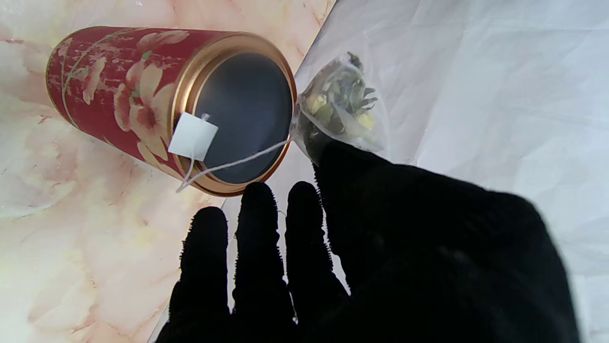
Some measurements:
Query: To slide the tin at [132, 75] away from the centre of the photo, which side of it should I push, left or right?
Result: right
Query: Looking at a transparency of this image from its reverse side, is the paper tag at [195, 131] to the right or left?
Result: right
